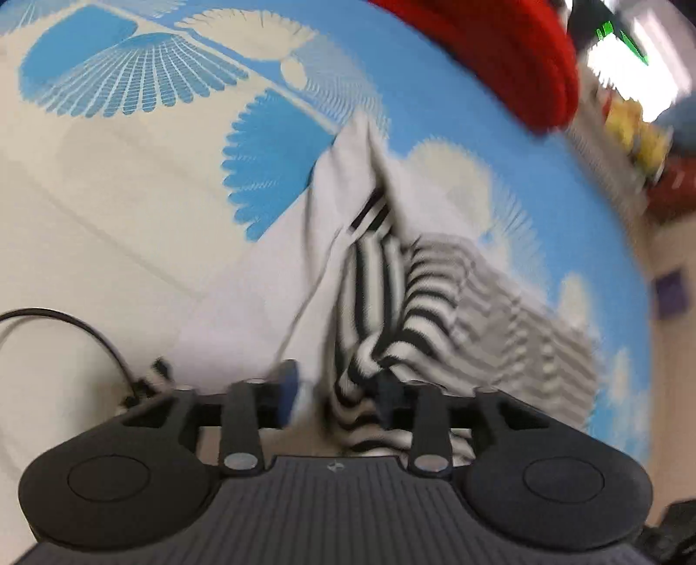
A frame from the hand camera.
Please tell me the depth of point (190,396) as seen from the camera. Report lengths in cm.
Answer:
About 8.8 centimeters
Who is nearer to the camera, point (508,240) or point (387,166)?
Answer:
Point (387,166)
Depth-wise, point (554,159) or point (381,197): which comes first?
Answer:
Point (381,197)
Let me know the depth of point (615,217). Report lengths in cm.
Answer:
About 86.5 centimeters
Compute the depth of point (170,57) in camera coordinates. Report lengths in cm.
Answer:
About 19.8 centimeters
